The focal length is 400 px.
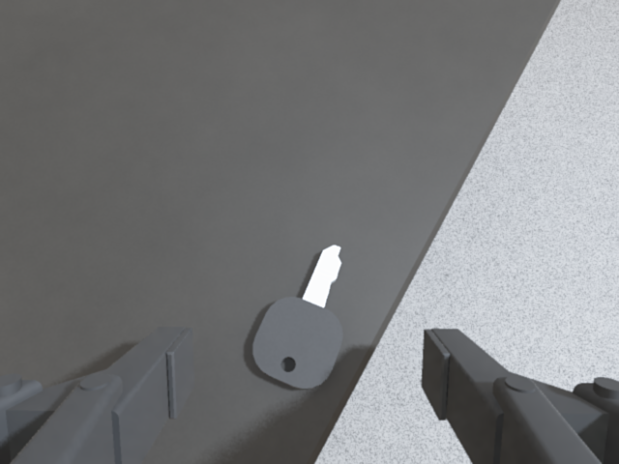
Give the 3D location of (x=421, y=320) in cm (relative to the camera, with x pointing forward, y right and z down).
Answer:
(98.2, 27.3, 21.6)

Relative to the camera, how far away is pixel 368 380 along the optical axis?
0.917 meters

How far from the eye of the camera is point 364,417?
0.884 meters

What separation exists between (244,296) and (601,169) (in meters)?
1.419

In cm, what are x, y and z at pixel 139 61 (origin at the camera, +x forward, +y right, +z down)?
(15.9, -6.7, -6.8)

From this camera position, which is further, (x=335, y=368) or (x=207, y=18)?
(x=207, y=18)

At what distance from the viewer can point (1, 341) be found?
0.366 ft

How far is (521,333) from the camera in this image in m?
0.979

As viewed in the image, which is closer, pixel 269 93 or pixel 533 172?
pixel 269 93

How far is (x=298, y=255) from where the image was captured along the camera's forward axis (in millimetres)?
127

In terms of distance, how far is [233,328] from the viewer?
0.381 ft

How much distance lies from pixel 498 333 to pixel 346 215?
988mm

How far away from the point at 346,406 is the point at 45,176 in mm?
876

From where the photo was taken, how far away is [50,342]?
0.368 ft

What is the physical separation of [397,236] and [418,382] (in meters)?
0.889

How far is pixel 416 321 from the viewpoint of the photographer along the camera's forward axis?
3.218 ft

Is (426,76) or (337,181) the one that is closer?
(337,181)
